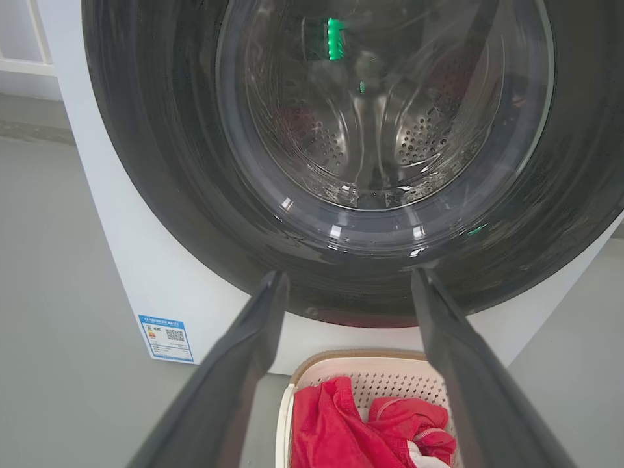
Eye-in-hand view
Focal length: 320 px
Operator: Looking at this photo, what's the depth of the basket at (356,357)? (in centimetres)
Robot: Approximately 46.6 centimetres
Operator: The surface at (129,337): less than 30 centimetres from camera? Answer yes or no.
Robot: No
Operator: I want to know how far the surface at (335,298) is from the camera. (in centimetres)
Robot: Approximately 38.4 centimetres
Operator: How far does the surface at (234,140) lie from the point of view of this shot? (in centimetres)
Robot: Approximately 32.9 centimetres
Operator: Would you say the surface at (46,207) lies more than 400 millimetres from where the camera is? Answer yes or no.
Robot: Yes
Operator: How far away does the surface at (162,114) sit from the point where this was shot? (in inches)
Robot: Approximately 11.3 inches
